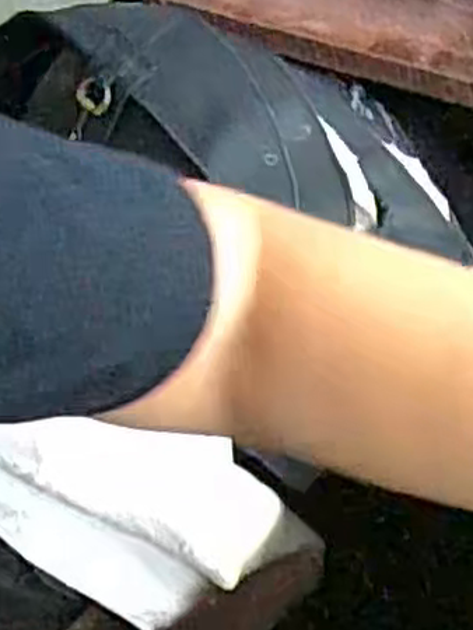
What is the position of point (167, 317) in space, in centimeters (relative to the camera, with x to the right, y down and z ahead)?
(-2.1, 0.1, 28.1)

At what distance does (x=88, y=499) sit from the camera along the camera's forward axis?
1.650ft

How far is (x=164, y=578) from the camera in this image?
1.813 ft

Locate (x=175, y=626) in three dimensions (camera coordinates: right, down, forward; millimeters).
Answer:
(-38, 188, 585)

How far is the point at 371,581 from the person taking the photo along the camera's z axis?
58.4 centimetres

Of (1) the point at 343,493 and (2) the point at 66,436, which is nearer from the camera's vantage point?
(2) the point at 66,436

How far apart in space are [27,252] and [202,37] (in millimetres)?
337

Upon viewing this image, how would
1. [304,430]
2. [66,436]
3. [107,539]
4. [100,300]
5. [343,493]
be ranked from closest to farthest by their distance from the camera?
1. [100,300]
2. [304,430]
3. [66,436]
4. [107,539]
5. [343,493]

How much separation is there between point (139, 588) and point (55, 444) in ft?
0.398

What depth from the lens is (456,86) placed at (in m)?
0.650

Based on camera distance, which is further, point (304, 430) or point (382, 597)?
point (382, 597)

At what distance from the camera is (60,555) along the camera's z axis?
0.528 metres

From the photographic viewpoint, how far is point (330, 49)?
2.202ft

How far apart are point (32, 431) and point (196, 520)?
0.365 feet

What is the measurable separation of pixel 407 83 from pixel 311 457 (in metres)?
0.409

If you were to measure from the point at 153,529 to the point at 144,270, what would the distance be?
271 mm

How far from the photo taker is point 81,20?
572 mm

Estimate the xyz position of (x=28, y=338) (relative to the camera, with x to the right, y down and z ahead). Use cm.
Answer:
(-5.7, 0.6, 25.6)

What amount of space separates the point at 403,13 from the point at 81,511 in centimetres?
43.7

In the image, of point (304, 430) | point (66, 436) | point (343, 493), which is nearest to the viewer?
point (304, 430)

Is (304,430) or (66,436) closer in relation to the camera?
(304,430)

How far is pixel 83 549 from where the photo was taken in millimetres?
530

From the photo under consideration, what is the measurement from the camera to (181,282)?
0.283 m
